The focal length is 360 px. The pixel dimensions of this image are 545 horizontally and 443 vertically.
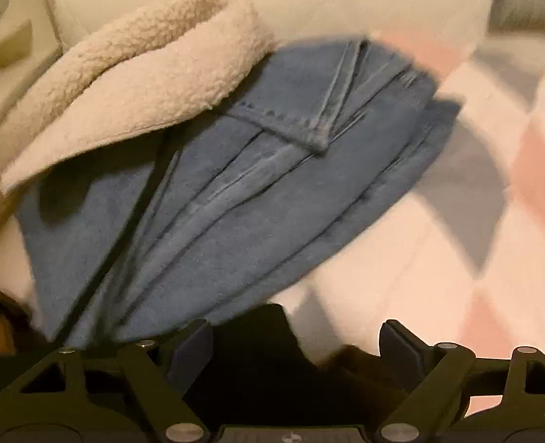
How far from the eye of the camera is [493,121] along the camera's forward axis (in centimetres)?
33.1

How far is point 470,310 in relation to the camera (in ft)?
0.771

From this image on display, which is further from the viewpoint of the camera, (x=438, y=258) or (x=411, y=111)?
(x=411, y=111)

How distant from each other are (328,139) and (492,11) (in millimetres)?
469

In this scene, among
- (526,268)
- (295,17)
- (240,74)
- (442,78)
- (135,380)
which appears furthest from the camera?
(295,17)

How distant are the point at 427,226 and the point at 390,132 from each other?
8.6 centimetres

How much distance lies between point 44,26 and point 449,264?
99.1 cm

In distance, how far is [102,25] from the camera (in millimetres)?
521

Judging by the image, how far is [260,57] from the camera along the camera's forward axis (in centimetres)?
32.4

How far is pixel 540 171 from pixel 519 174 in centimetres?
3.3

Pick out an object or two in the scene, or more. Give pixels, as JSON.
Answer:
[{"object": "jeans", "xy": [224, 207]}]

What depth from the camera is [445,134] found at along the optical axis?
0.315 meters

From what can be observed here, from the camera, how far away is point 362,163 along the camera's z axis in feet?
0.929

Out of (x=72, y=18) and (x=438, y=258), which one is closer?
(x=438, y=258)

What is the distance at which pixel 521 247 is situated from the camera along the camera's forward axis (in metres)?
0.260

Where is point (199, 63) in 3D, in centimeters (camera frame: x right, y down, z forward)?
(-6.0, -13.1, 27.8)

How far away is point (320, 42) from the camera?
1.082 feet

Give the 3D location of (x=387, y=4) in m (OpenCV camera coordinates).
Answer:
(0.176, -0.348, 0.483)
